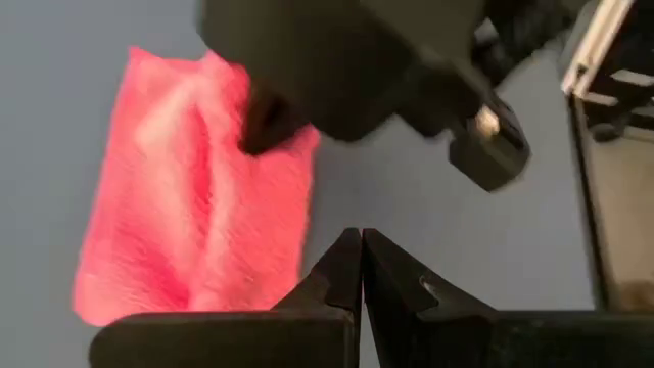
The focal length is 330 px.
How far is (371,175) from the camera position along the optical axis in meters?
0.213

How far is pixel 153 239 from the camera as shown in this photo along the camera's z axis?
0.170 meters

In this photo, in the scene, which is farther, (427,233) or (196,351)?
(427,233)

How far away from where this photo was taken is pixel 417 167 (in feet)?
0.726

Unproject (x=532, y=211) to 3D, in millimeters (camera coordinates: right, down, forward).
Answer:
(141, 16, 227)

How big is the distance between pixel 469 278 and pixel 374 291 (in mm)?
143

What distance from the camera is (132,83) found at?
19.7 cm

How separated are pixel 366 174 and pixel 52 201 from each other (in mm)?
175

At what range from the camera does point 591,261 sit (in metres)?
0.225

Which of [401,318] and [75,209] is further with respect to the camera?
[75,209]

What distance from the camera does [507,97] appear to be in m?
0.256

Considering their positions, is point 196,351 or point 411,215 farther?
point 411,215

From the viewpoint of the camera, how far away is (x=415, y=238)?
0.204 meters

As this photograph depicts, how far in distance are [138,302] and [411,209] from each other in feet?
0.521

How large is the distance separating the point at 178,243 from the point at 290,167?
0.233 ft

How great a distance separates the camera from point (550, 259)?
21.8 centimetres

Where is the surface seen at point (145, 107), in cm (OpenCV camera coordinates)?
(-10.8, -4.7, 19.3)
